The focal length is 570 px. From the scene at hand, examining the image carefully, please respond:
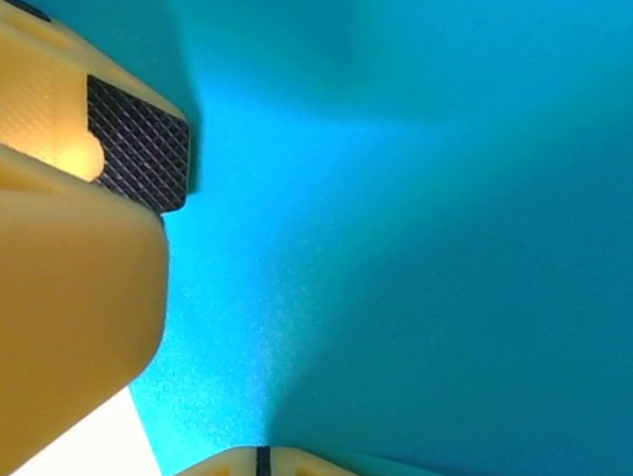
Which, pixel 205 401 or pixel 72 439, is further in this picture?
pixel 72 439

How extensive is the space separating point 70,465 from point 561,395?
129 millimetres

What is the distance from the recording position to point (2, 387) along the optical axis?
3.7 cm

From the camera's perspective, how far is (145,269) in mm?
46

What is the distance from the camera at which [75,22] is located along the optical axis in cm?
9.6

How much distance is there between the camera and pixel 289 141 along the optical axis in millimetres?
75

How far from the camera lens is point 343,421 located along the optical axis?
0.08 m

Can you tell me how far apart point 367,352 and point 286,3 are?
0.05 meters

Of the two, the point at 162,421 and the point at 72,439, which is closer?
the point at 162,421

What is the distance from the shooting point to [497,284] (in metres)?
0.07

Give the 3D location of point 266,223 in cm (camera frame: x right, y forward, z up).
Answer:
(-0.7, 8.0, 0.2)

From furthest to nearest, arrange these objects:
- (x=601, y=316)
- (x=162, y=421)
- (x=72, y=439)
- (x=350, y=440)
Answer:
(x=72, y=439)
(x=162, y=421)
(x=350, y=440)
(x=601, y=316)

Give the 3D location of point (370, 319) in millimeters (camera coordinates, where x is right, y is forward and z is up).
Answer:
(7, 76, -11)

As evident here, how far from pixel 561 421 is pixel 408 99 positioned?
40 mm

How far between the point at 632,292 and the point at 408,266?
0.077 feet

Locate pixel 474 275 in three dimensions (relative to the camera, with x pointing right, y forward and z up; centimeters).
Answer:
(1.8, 6.7, -0.4)

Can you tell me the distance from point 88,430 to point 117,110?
0.09 m

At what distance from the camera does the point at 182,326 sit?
98mm

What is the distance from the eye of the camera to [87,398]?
4.5 cm

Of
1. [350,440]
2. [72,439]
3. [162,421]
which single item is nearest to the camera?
[350,440]

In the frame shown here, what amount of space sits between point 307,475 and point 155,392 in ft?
0.14

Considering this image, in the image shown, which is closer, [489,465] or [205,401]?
[489,465]

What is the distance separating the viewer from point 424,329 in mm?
72
